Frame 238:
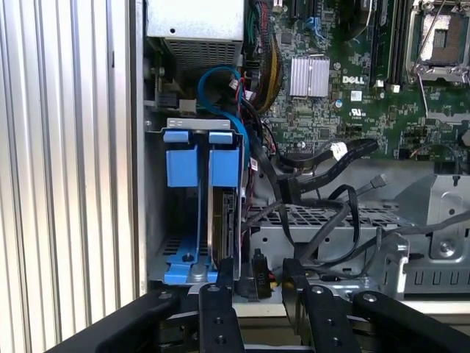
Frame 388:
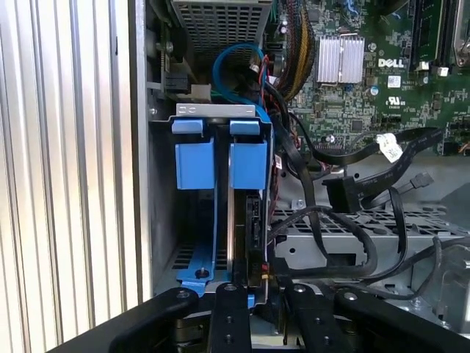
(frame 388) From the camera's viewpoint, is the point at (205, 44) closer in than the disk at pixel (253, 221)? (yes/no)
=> no
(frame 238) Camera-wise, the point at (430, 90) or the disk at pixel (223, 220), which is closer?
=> The disk at pixel (223, 220), I think.
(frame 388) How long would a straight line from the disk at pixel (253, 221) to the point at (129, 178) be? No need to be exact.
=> I get 20 centimeters.
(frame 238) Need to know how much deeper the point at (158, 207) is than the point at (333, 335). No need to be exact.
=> Just about 18 centimeters.
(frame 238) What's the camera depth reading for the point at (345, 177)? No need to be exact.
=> 36 centimeters.
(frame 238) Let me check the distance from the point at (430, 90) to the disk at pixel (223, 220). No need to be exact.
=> That's roughly 31 centimeters.
